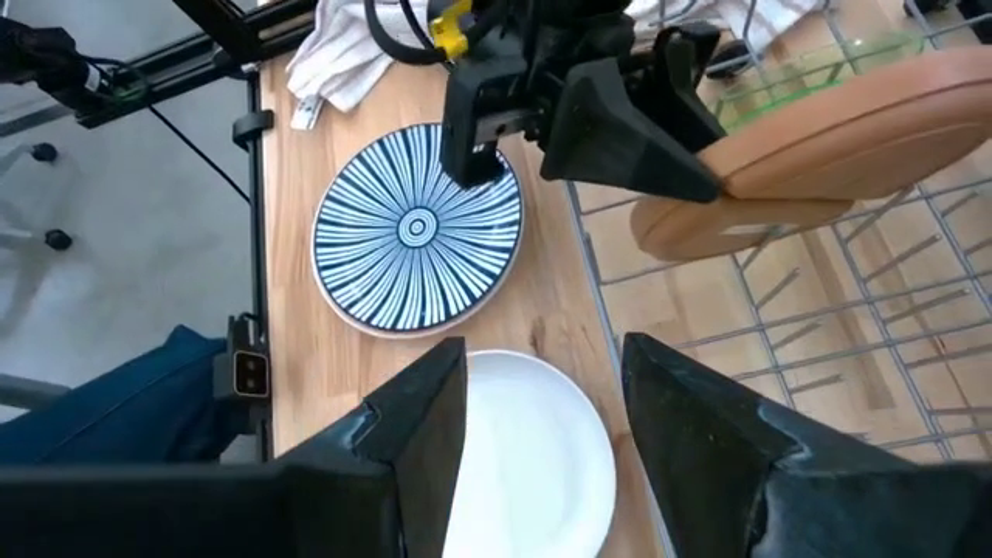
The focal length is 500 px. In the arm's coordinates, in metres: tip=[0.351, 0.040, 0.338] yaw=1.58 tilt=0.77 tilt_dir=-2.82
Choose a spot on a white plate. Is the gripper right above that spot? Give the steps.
White plate: at (535, 489)
Where the gripper would land: (627, 442)
Gap right in the picture ≈ -0.076 m
Gap up in the picture ≈ -0.036 m
Picture right, in the arm's axes = (cos(yaw), sin(yaw)) = (cos(1.58), sin(1.58)) = (-0.009, 1.000)
Picture up, in the arm's axes = (-sin(yaw), cos(yaw)) = (-1.000, -0.009)
Move = gap right * picture right + gap up * picture up = -0.076 * (-0.009, 1.000) + (-0.036) * (-1.000, -0.009) = (0.037, -0.076) m
New position = tip + move = (0.351, 0.040) + (0.037, -0.076) = (0.388, -0.036) m
Distance to move = sqrt(0.037^2 + (-0.076)^2) = 0.085 m
Lined up (within 0.02 m)? 0.085 >= 0.02, so no
